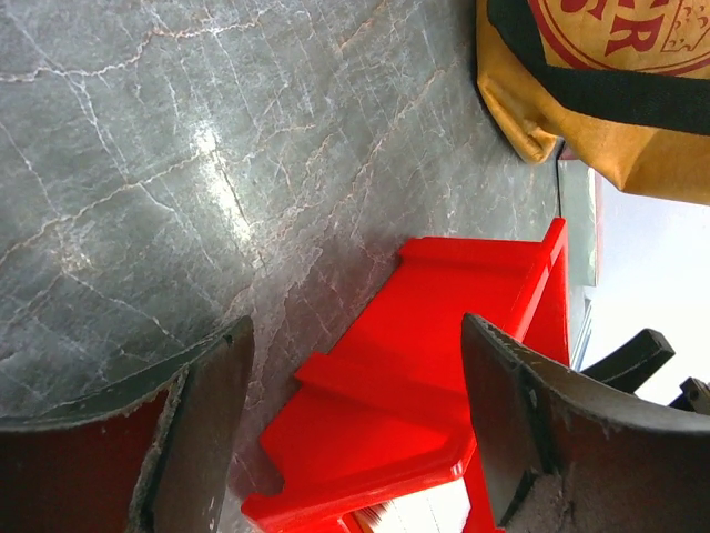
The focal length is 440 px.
1. How big is the depth gap between the spot at [439, 248] and the spot at [237, 328]?
About 98 mm.
2. How big is the depth gap between the spot at [680, 222] and the spot at [389, 127]?
About 432 mm.
3. How big is the depth gap between the spot at [610, 344] and the spot at [122, 43]?
About 732 mm.
4. Please tell me the depth of the spot at [574, 394] as seen from the camera.
About 79 mm.
5. Estimate the true distance between the spot at [680, 222] and the spot at [439, 248].
About 616 mm.
6. Please determine how far apart the spot at [610, 344] and the spot at [389, 127] are.
About 817 mm.
7. What is the true 3D distance from the spot at [237, 328] to the spot at [574, 394]?
About 92 mm.
